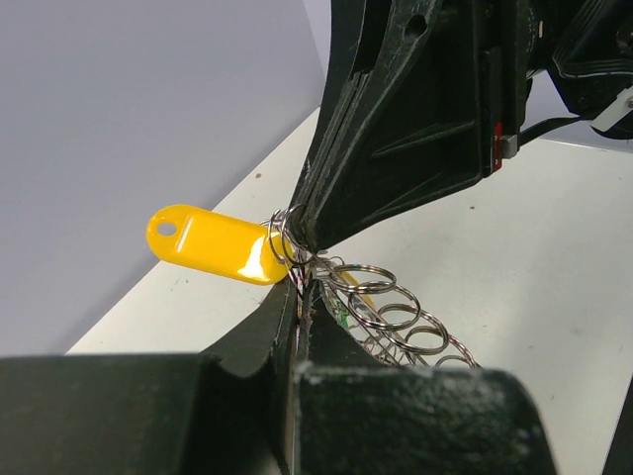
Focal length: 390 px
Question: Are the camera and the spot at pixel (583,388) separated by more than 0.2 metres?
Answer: yes

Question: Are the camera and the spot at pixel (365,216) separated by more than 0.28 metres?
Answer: no

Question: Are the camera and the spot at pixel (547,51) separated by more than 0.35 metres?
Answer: no

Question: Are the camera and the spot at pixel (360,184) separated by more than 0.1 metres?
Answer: yes

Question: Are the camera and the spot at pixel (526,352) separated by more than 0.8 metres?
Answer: no

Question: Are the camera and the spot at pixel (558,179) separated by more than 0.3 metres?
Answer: yes

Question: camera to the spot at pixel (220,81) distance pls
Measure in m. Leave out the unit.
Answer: 0.724

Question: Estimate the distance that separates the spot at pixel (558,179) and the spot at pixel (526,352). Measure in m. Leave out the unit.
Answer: 0.299

